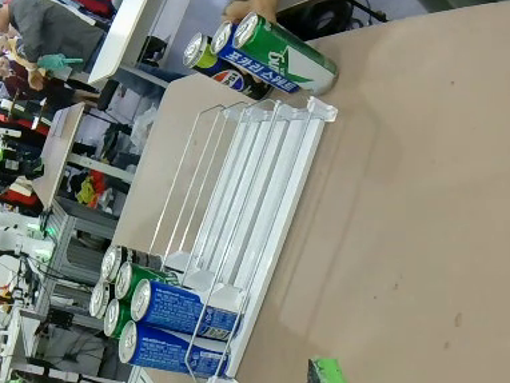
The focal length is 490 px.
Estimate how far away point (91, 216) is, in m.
2.884
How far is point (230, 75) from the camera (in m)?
0.685
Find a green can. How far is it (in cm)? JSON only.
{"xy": [116, 318], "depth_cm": 62.4}
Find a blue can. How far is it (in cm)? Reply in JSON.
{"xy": [148, 347], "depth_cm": 55.5}
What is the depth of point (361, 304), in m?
0.453
